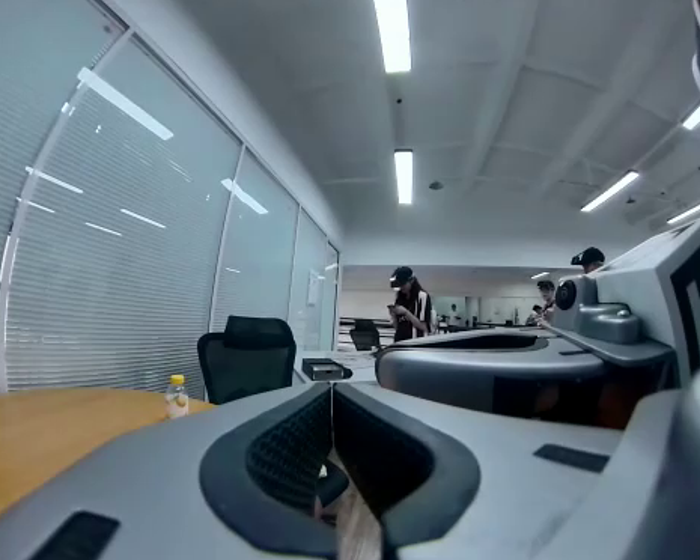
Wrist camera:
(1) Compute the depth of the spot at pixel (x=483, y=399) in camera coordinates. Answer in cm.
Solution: 7.9 cm
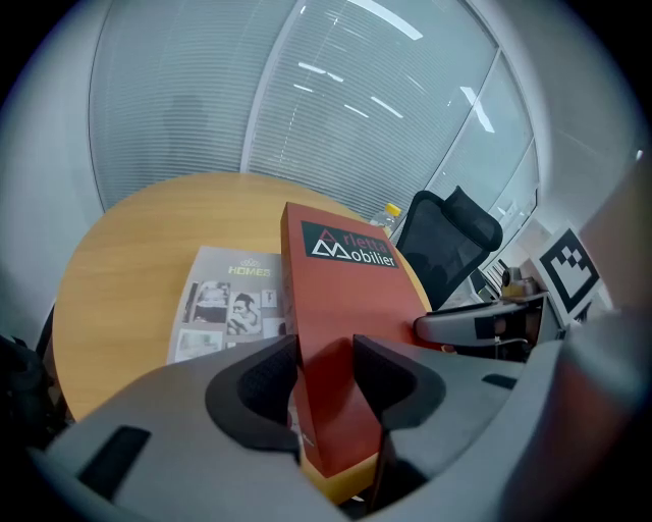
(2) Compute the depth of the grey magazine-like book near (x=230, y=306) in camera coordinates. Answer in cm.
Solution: 17.8 cm
